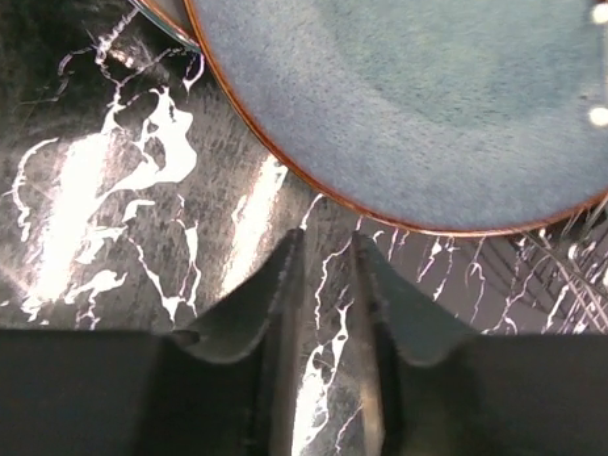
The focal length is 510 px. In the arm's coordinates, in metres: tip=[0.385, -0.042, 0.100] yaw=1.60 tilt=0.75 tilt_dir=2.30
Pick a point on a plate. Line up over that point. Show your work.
Plate: at (420, 22)
Spot straight below the gripper: (210, 146)
Gap right in the image: about 0.056 m
Gap up in the image: about 0.054 m
Image right, in the arm's axes = (cos(yaw), sin(yaw)) = (cos(1.60), sin(1.60)) = (-0.029, 1.000)
Image up, in the arm's axes = (-sin(yaw), cos(yaw)) = (-1.000, -0.029)
Move = gap right * image right + gap up * image up = 0.056 * (-0.029, 1.000) + 0.054 * (-1.000, -0.029) = (-0.056, 0.054) m
New position = tip + move = (0.385, -0.042) + (-0.056, 0.054) = (0.329, 0.012) m
Distance to move = sqrt((-0.056)^2 + 0.054^2) = 0.078 m
Lined up before moving (within 0.02 m)? 0.078 >= 0.02, so no
